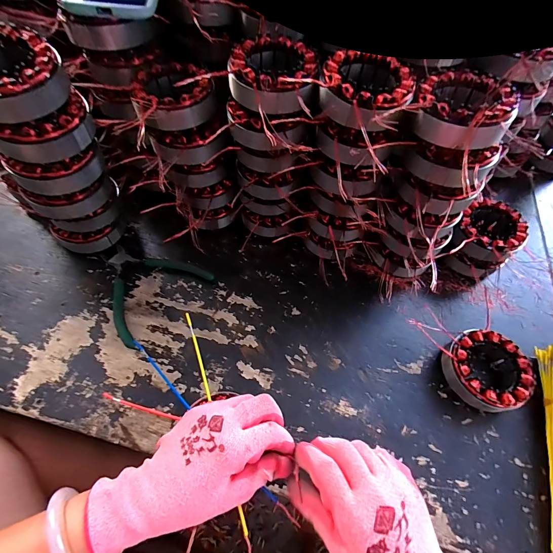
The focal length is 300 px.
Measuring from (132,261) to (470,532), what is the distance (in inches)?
19.03

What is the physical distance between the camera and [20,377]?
33.2 centimetres

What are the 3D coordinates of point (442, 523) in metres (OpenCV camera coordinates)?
(0.161, 0.239, 0.292)

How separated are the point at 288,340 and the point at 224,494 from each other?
181mm

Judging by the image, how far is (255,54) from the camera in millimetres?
305

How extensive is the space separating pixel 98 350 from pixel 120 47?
13.25 inches

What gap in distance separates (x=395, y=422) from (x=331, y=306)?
0.153m

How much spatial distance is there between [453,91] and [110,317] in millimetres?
453

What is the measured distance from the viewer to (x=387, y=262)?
1.357ft

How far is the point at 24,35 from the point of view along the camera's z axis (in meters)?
0.259

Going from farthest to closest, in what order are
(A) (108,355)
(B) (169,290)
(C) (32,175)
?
(B) (169,290) > (A) (108,355) > (C) (32,175)

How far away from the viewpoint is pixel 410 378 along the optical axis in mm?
365

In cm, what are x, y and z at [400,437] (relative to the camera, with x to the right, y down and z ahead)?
(13.5, 17.5, 32.9)

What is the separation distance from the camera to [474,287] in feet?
1.410

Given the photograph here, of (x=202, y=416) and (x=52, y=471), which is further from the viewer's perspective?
(x=52, y=471)

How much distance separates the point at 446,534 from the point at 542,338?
273mm

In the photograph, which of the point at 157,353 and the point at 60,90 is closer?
the point at 60,90

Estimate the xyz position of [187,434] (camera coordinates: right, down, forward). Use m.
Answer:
(-0.072, 0.128, 0.246)

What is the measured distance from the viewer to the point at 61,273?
0.412 meters

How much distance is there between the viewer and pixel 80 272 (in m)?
0.408

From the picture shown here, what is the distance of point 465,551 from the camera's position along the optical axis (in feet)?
0.930

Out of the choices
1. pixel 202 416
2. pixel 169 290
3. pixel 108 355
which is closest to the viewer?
pixel 202 416

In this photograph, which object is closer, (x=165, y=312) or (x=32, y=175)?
(x=32, y=175)
